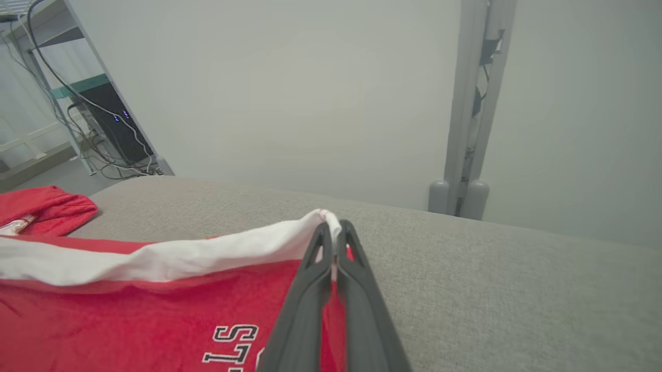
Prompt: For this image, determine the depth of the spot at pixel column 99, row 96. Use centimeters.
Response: About 131.2 cm from the camera.

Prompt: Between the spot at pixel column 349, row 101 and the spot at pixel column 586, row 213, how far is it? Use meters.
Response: About 0.492 m apart.

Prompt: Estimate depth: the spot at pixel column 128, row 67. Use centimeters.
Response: It's about 72.3 cm away.

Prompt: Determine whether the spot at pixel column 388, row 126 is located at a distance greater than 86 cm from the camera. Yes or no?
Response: No.

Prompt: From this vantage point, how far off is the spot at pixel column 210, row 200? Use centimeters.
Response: 37.3 cm from the camera.

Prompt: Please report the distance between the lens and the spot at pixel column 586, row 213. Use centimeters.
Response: It's roughly 45.0 cm from the lens.

